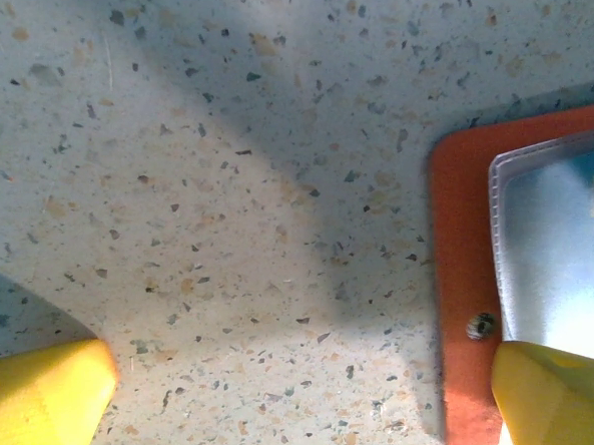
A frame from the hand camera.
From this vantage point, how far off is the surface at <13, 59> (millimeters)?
I'd estimate 69 millimeters.
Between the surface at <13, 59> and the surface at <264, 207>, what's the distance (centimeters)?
5.4 centimeters or so.
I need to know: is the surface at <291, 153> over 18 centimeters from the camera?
No.
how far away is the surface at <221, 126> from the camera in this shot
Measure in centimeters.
It's 7.9 centimeters away.
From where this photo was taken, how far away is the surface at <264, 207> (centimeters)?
It's roughly 8.6 centimeters from the lens.
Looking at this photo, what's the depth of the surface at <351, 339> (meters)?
0.102 meters from the camera.
